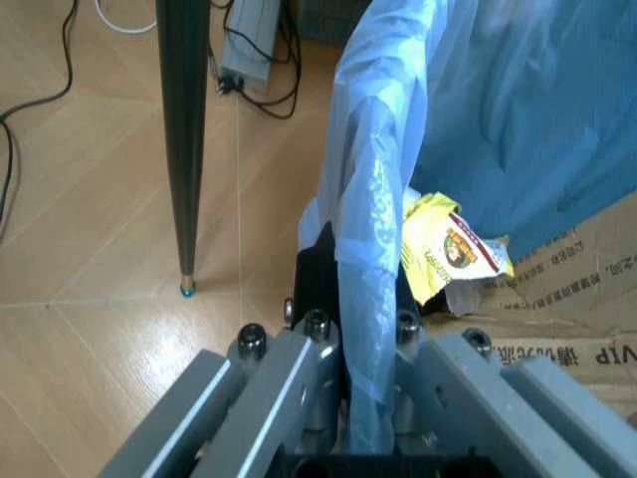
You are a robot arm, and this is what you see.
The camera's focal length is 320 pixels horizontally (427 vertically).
### How far off is the spot at [279, 167] from whoever took this picture?
Options: 33 centimetres | 86 centimetres | 141 centimetres | 53 centimetres
86 centimetres

### What is the distance between the camera and the black table leg at [184, 130]?
Options: 74 centimetres | 18 centimetres | 36 centimetres
36 centimetres

### The yellowish wrapper at [449, 244] — depth?
Options: 22 centimetres | 16 centimetres | 8 centimetres | 11 centimetres
16 centimetres

